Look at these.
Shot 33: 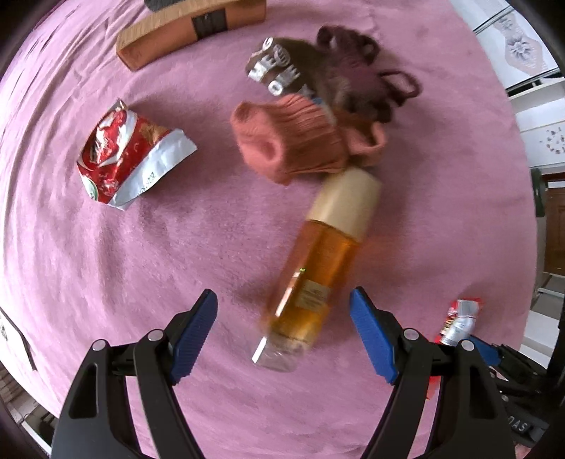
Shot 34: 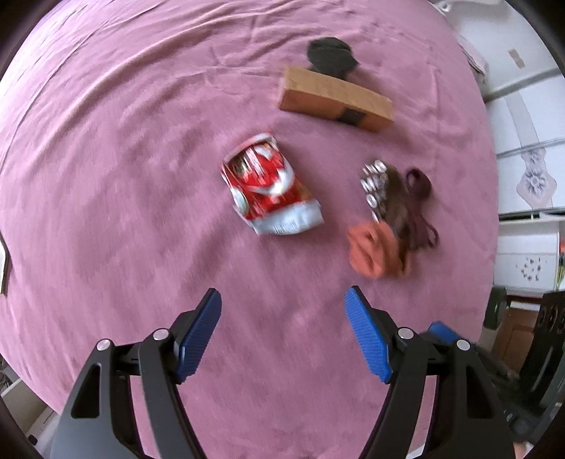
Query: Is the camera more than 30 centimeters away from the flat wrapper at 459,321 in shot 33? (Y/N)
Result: N
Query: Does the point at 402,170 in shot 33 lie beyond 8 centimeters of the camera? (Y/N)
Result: Y
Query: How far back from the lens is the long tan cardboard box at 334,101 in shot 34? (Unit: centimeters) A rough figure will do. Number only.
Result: 17
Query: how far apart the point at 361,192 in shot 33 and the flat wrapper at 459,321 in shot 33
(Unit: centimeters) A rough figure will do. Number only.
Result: 15
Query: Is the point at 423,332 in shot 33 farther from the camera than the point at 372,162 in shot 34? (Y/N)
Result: N
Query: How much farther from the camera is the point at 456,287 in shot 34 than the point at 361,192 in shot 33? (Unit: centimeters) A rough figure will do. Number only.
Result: 15
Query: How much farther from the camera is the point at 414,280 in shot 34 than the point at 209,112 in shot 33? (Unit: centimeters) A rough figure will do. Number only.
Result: 11
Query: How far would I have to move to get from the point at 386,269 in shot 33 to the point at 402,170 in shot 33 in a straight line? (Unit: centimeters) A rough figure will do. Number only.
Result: 7
